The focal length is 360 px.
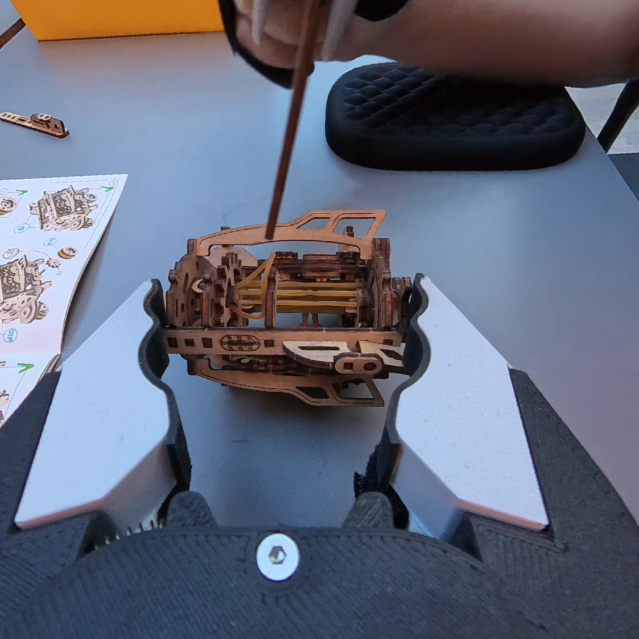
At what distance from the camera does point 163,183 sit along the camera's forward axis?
257mm

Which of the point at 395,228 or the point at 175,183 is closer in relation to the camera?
the point at 395,228

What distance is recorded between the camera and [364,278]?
0.484 feet

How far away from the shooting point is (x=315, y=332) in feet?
0.388

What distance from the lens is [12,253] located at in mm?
214

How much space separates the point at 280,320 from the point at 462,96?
23.4 cm

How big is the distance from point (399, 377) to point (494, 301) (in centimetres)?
7.2

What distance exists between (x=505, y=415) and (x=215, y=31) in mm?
492

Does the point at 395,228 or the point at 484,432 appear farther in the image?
the point at 395,228

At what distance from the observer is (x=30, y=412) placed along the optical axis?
0.072 metres

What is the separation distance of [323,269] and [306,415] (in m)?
0.071

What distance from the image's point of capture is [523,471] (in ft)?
0.227

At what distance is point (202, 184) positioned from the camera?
25.6 cm

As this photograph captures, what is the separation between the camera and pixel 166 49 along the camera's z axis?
0.370 m

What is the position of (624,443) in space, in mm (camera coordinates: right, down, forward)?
(129, 53, 169)

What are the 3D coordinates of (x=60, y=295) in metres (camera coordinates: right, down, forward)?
(-0.151, -0.014, 0.195)

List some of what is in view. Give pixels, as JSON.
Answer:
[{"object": "partly built wooden model", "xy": [278, 310]}]
